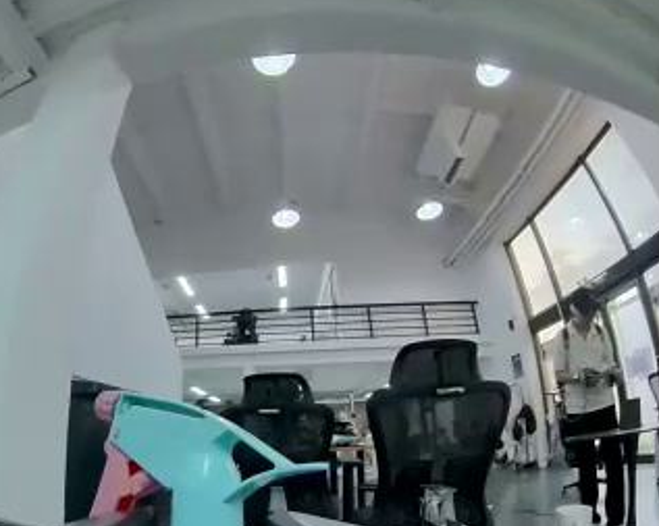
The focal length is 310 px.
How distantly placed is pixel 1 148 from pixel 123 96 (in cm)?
94.3

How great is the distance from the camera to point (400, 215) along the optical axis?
277.00 inches

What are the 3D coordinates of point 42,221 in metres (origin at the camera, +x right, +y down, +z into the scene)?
(-0.690, -0.161, 0.601)

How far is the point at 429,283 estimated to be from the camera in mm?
7217

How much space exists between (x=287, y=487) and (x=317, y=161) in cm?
543.2

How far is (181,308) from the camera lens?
22.639 feet

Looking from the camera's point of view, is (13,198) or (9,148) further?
(9,148)

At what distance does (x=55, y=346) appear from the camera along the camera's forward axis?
56.1 centimetres

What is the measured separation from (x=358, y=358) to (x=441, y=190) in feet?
11.695

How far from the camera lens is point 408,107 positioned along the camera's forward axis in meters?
4.830

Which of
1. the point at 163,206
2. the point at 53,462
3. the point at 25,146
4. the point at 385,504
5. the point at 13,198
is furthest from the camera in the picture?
the point at 163,206

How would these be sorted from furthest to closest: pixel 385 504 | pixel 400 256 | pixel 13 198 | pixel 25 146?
pixel 400 256, pixel 385 504, pixel 25 146, pixel 13 198

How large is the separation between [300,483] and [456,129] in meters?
5.260

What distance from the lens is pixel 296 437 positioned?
3.899 feet

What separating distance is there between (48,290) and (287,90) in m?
4.847

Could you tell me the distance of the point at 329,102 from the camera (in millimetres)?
4916

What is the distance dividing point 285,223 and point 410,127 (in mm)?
2714

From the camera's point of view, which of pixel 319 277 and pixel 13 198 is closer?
pixel 13 198

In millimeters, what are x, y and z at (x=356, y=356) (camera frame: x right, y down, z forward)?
(571, 1754, 6061)

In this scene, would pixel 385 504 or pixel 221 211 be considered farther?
pixel 221 211

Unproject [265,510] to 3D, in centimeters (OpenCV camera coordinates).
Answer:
(-21.7, 106.5, 107.9)

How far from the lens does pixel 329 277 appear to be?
23.915ft

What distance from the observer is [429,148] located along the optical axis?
5.388m
